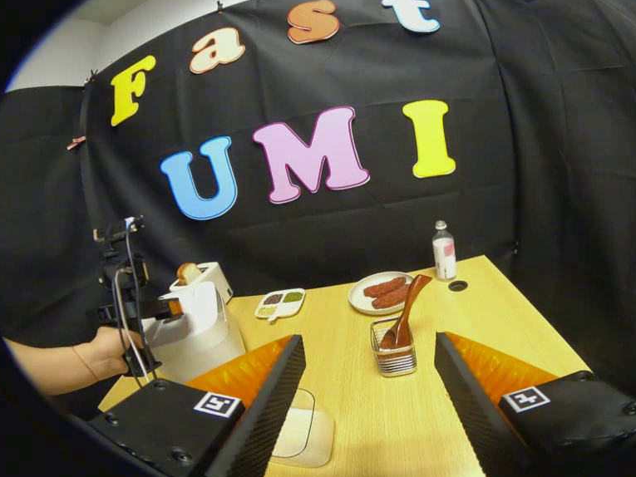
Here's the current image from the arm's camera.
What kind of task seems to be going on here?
Handling kitchen items with grippers
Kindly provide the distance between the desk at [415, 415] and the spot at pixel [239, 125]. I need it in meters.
approximately 1.024 m
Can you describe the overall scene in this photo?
A light wooden table stands in front of a black cloth backdrop decorated with large colourful letters. On it are several kitchen items, including a plate of food, a wire basket holding a utensil, a clear bottle and a white toaster with bread. A person's arm reaches in from the left with a black device, and the gripper's two jaws show in the foreground.
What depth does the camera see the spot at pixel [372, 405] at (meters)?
approximately 0.381 m
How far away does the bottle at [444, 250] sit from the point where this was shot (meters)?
approximately 0.643 m
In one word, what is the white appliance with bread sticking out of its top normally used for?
Toasting
